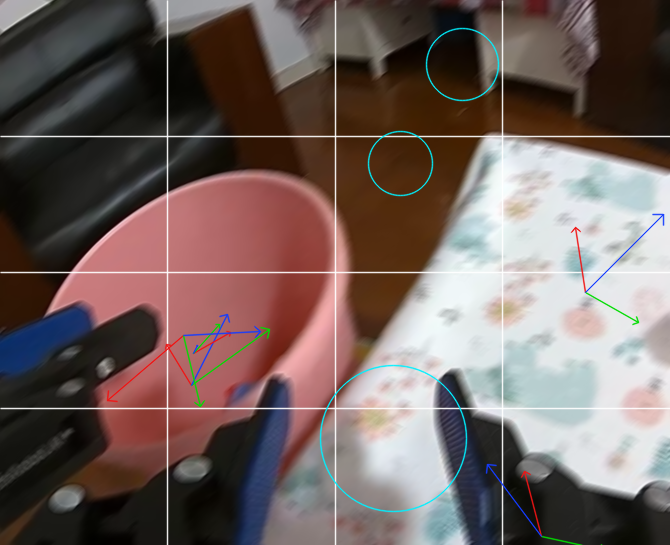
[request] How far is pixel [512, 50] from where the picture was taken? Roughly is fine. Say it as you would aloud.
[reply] one hundred twenty-four centimetres
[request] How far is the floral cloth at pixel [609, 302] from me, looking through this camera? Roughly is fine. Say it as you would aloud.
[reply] twenty-one centimetres
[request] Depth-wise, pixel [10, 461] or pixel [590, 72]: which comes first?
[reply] pixel [10, 461]
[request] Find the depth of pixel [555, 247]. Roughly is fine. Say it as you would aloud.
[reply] twenty-five centimetres
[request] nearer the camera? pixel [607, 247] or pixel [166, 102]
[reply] pixel [607, 247]
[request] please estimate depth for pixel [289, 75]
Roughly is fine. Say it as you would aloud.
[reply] one hundred ninety-one centimetres
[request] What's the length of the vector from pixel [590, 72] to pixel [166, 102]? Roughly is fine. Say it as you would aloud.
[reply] one hundred twenty-two centimetres
